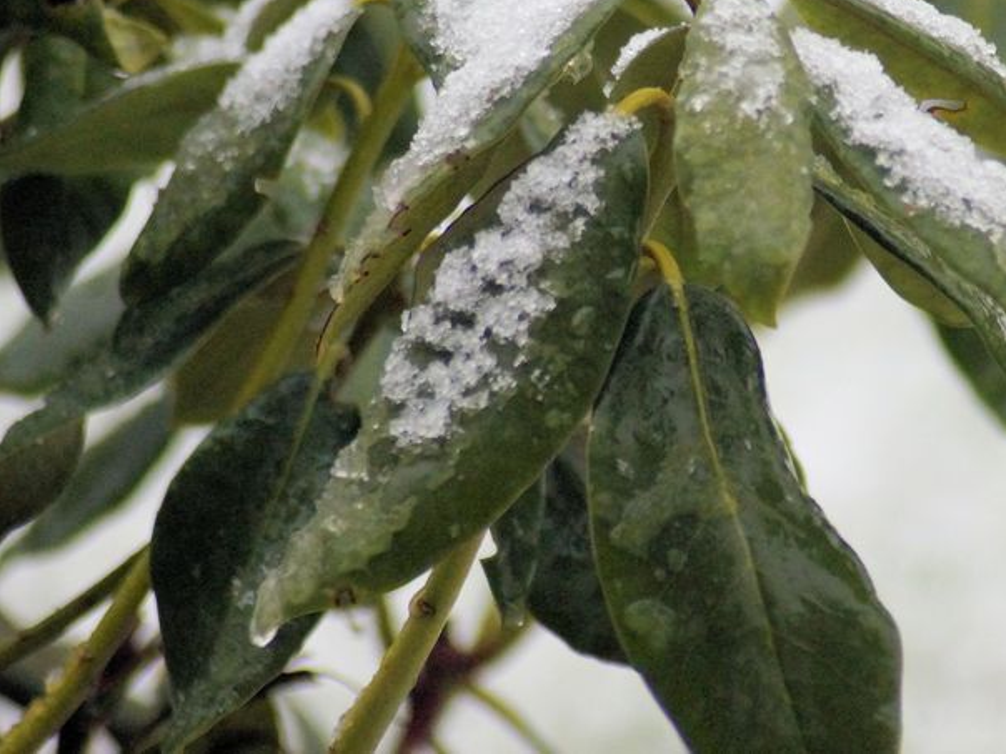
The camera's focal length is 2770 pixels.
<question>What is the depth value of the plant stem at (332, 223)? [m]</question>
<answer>Approximately 0.535 m.</answer>
